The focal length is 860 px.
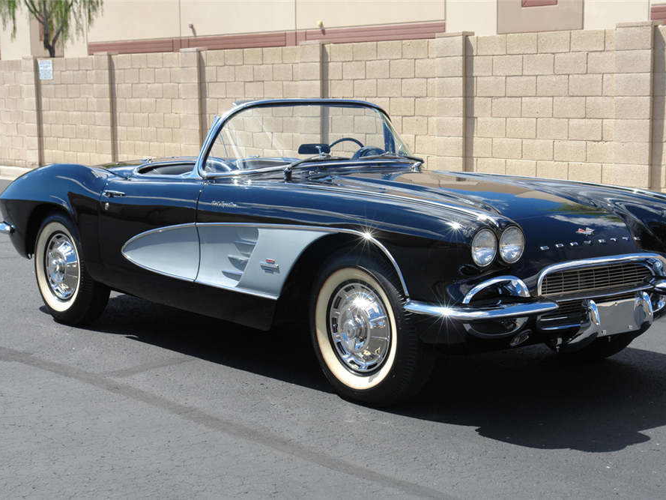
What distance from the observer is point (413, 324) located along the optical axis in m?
3.80

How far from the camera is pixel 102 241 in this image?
539 centimetres

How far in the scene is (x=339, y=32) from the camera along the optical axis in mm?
21531

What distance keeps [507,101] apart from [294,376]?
8.21m

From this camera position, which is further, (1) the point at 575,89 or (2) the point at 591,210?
(1) the point at 575,89

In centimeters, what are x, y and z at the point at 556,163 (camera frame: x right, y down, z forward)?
(303, -118, 1158)

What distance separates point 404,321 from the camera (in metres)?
3.83

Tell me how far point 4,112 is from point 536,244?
18.8 meters

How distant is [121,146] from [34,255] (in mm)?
12238

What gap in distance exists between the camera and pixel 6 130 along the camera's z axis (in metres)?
20.3

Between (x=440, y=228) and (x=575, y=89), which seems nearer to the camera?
(x=440, y=228)

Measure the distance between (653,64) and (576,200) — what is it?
693 centimetres

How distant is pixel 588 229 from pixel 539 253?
1.29 feet

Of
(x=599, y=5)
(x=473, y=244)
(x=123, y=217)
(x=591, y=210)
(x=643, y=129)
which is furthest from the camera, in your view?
(x=599, y=5)

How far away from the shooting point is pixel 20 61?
64.4 ft

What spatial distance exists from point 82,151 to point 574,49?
1157 centimetres

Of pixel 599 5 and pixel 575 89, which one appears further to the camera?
pixel 599 5

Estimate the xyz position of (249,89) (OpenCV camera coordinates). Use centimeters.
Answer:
(-150, -288, 1544)

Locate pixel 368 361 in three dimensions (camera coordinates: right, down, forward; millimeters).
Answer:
(173, 537, 4119)

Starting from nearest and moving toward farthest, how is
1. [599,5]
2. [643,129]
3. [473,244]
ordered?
[473,244], [643,129], [599,5]

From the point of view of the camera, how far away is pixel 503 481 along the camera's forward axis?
329 cm

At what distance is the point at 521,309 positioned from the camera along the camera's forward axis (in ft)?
11.9

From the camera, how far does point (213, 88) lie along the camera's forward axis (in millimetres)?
16036
